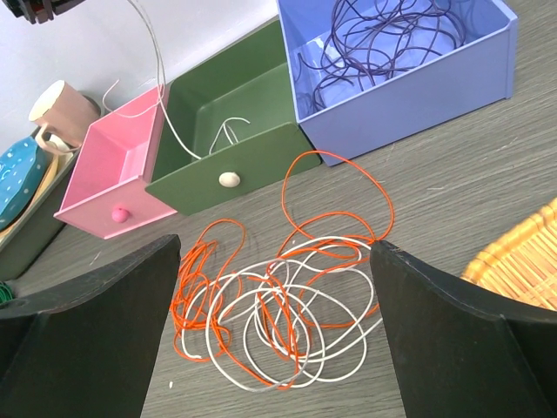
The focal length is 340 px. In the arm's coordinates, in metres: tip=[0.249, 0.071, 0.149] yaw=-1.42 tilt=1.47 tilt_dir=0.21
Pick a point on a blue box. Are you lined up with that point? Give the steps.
Blue box: pixel (471, 77)
Where the gripper would land if it went straight down: (371, 324)
Gap right in the image ~ 0.116 m
Gap up in the image ~ 0.161 m
Image right, in the arm's axes = (cos(yaw), sin(yaw)) = (cos(-1.42), sin(-1.42)) = (0.150, -0.989)
Image up, in the arm's axes = (-sin(yaw), cos(yaw)) = (0.989, 0.150)
Move = gap right * image right + gap up * image up = 0.116 * (0.150, -0.989) + 0.161 * (0.989, 0.150) = (0.177, -0.091) m
New position = tip + move = (0.249, 0.071) + (0.177, -0.091) = (0.426, -0.020) m
Distance to move = sqrt(0.177**2 + (-0.091)**2) = 0.199 m
Lined up (within 0.02 m)? 0.199 >= 0.02, so no
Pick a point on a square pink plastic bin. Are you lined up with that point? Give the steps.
Square pink plastic bin: pixel (107, 204)
Where the gripper would land if it went straight down: (371, 324)
Gap right in the image ~ -0.278 m
Gap up in the image ~ 0.158 m
Image right, in the arm's axes = (cos(yaw), sin(yaw)) = (cos(-1.42), sin(-1.42)) = (0.150, -0.989)
Image up, in the arm's axes = (-sin(yaw), cos(yaw)) = (0.989, 0.150)
Move = gap right * image right + gap up * image up = -0.278 * (0.150, -0.989) + 0.158 * (0.989, 0.150) = (0.115, 0.299) m
New position = tip + move = (0.249, 0.071) + (0.115, 0.299) = (0.364, 0.370) m
Distance to move = sqrt(0.115**2 + 0.299**2) = 0.320 m
Lined up (within 0.02 m)? 0.320 >= 0.02, so no
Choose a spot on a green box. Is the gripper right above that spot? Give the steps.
Green box: pixel (244, 82)
Where the gripper would land if it went straight down: (371, 324)
Gap right in the image ~ -0.128 m
Gap up in the image ~ 0.348 m
Image right, in the arm's axes = (cos(yaw), sin(yaw)) = (cos(-1.42), sin(-1.42)) = (0.150, -0.989)
Image up, in the arm's axes = (-sin(yaw), cos(yaw)) = (0.989, 0.150)
Move = gap right * image right + gap up * image up = -0.128 * (0.150, -0.989) + 0.348 * (0.989, 0.150) = (0.325, 0.179) m
New position = tip + move = (0.249, 0.071) + (0.325, 0.179) = (0.574, 0.250) m
Distance to move = sqrt(0.325**2 + 0.179**2) = 0.371 m
Lined up (within 0.02 m)? 0.371 >= 0.02, so no
